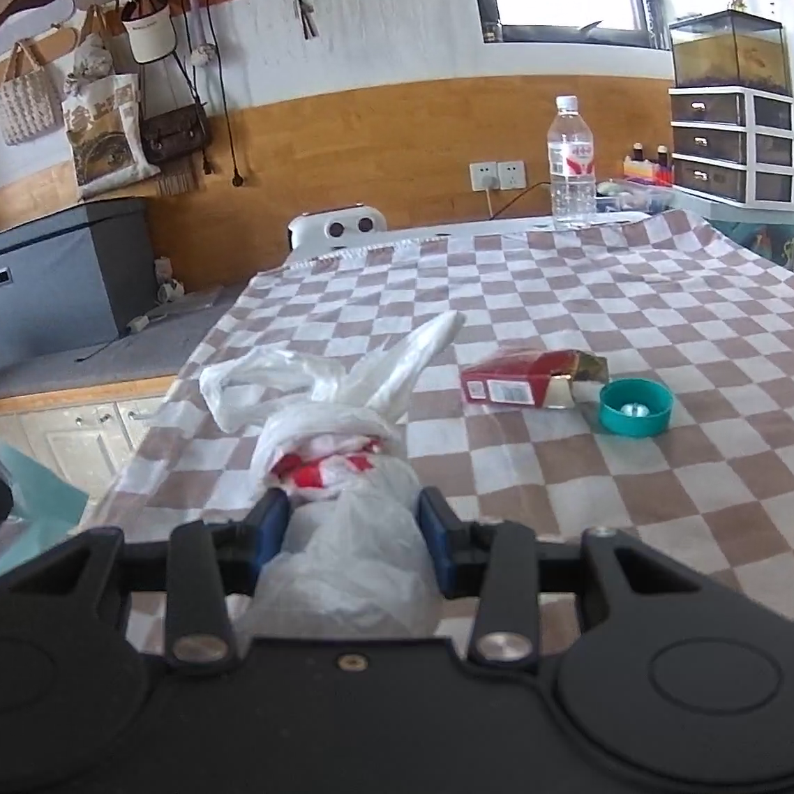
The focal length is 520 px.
depth check: moving the knotted white plastic bag at column 351, row 448 to the red packet at column 537, row 379, does it go closer to the camera or farther from it?
Answer:
farther
On the image's horizontal axis, does the knotted white plastic bag at column 351, row 448 fall left or right of the red packet at column 537, row 379?
Answer:
left
Is the width of the red packet at column 537, row 379 shorter than 50 mm? Reply YES or NO.
Answer:
YES
